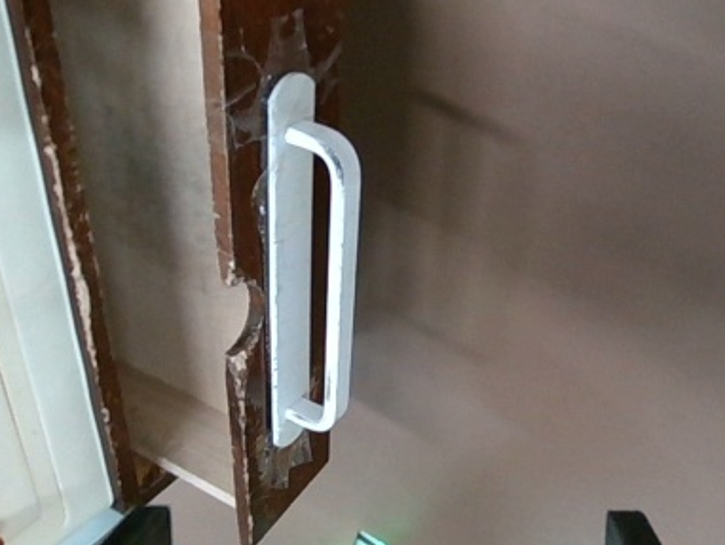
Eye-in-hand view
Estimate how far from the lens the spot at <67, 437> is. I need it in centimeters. 41.1 centimeters
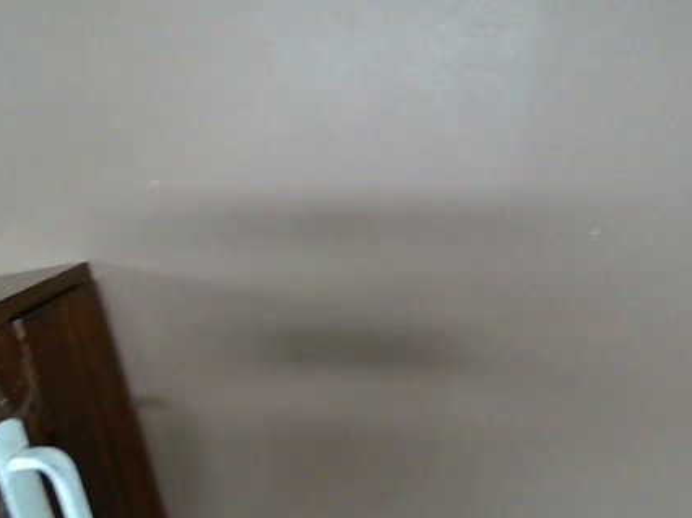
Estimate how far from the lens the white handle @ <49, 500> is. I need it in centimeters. 38.1 centimeters
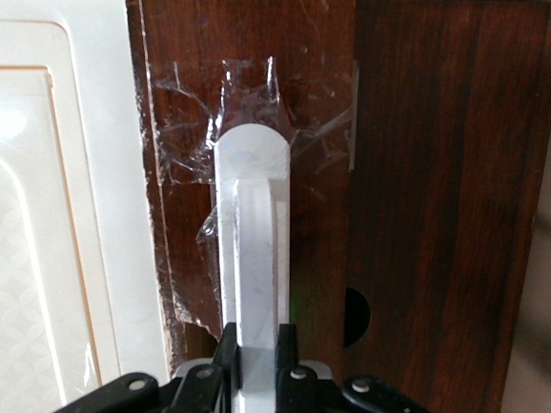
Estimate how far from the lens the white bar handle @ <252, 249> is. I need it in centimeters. 12.7 centimeters
